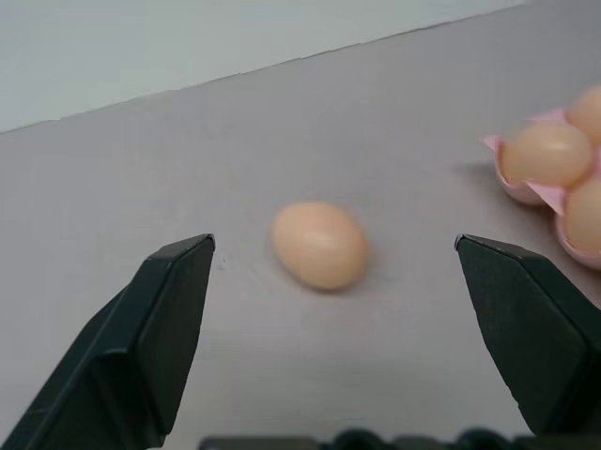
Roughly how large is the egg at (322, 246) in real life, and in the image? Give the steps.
Real size ≈ 4.5 cm
Edge pixels: (273, 246), (368, 246)
Size in pixels = 368 - 273 = 95 px
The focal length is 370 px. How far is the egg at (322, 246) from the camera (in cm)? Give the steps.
Distance from the camera = focal length * real size / size in pixels = 370 * 4.5 / 95 = 17.5 cm
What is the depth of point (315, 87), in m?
0.28
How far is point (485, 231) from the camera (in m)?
0.20
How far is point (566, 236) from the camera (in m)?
0.17
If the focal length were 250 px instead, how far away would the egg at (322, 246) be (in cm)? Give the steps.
Distance from the camera = focal length * real size / size in pixels = 250 * 4.5 / 95 = 11.8 cm
